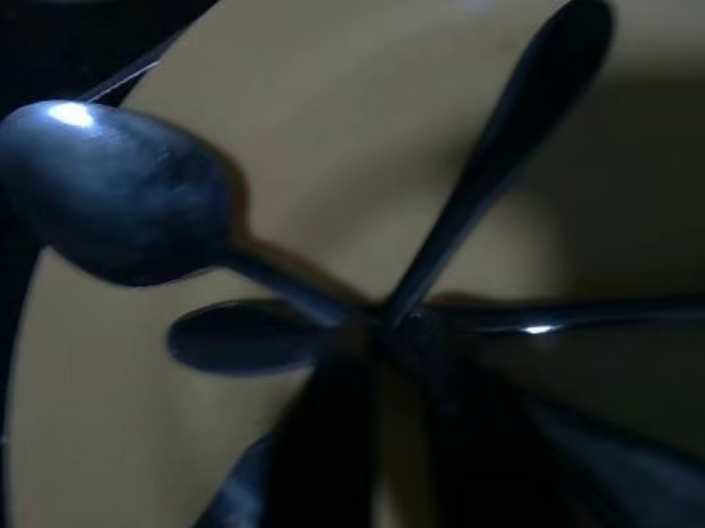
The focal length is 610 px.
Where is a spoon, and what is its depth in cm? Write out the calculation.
Pixel: (113, 186)
Endpoints: (159, 283), (191, 136)
Apparent size = sqrt((191 - 159)^2 + (283 - 136)^2) = 150 px
True size ≈ 3.2 cm
Distance = focal length * true size / apparent size = 610 * 3.2 / 150 = 13.0 cm
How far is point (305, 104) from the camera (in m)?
0.15
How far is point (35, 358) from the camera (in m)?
0.14
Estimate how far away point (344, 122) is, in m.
0.14
